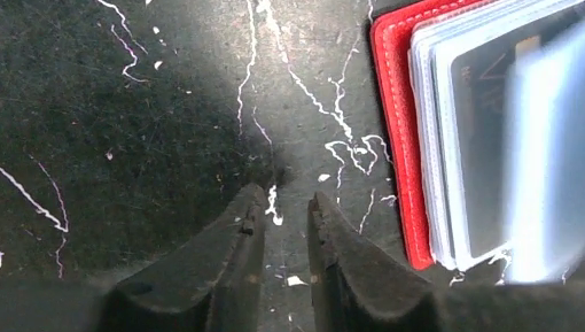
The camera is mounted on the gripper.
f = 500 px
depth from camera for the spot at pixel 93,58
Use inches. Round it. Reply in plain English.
Along the camera's viewing axis, the spot at pixel 93,58 is 5 in out.
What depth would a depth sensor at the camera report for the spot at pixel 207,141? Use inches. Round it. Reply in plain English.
Relative to the camera, the spot at pixel 207,141 sits at a depth of 6 in.
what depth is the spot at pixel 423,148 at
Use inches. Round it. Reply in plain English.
The camera depth at the spot at pixel 423,148 is 7 in.
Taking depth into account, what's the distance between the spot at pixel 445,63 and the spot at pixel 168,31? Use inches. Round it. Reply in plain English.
The distance separating the spot at pixel 445,63 and the spot at pixel 168,31 is roughly 3 in.
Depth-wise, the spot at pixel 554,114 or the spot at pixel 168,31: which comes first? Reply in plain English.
Of the two, the spot at pixel 554,114 and the spot at pixel 168,31, the one nearest the camera is the spot at pixel 168,31.
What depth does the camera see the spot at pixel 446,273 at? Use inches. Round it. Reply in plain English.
The spot at pixel 446,273 has a depth from the camera of 8 in.
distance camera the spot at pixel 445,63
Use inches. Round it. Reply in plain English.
The spot at pixel 445,63 is at a depth of 6 in.
